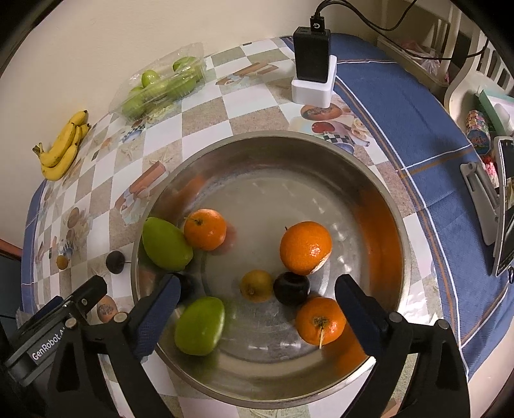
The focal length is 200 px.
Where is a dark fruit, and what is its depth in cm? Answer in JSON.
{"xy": [291, 288], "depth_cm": 13.4}
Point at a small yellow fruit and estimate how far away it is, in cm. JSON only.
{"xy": [256, 285], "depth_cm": 13.8}
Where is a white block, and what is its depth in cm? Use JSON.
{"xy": [311, 95], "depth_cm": 19.4}
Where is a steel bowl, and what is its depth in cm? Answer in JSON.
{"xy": [276, 137], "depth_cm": 16.4}
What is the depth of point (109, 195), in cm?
23.4
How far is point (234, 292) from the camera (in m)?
0.163
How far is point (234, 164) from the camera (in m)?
0.184
